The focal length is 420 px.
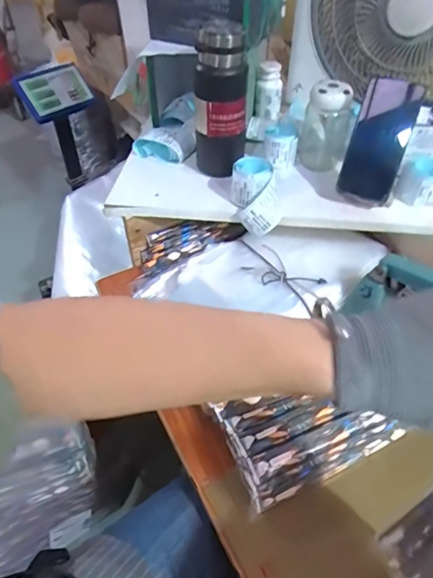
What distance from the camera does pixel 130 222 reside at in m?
0.670

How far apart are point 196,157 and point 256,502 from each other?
0.542 meters

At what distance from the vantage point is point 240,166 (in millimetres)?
628

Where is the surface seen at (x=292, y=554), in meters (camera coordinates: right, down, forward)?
(0.078, 0.271, 0.426)

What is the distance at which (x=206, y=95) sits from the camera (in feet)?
2.066

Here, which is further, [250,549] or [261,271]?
[261,271]

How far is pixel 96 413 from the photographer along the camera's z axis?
0.822 feet

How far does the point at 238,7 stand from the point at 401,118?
285 mm

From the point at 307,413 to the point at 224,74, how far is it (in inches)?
18.78

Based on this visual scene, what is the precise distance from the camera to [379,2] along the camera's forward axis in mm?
640

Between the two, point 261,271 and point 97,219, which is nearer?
point 261,271

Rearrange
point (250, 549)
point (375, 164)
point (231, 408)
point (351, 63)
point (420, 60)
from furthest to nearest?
point (351, 63) > point (420, 60) > point (375, 164) > point (231, 408) > point (250, 549)

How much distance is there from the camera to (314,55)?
0.760 metres

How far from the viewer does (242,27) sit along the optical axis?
1.917ft

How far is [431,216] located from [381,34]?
1.006ft

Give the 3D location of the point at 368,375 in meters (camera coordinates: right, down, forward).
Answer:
(0.073, 0.041, 0.199)

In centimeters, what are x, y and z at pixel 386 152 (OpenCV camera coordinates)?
(24.1, -19.3, 59.1)

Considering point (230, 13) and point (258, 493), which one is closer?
point (258, 493)

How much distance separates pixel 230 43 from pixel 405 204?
0.345m

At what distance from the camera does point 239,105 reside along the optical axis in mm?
625

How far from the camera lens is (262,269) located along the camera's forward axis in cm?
64.1

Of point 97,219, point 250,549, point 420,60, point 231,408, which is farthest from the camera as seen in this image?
point 97,219

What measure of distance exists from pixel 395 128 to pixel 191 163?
33.3 cm
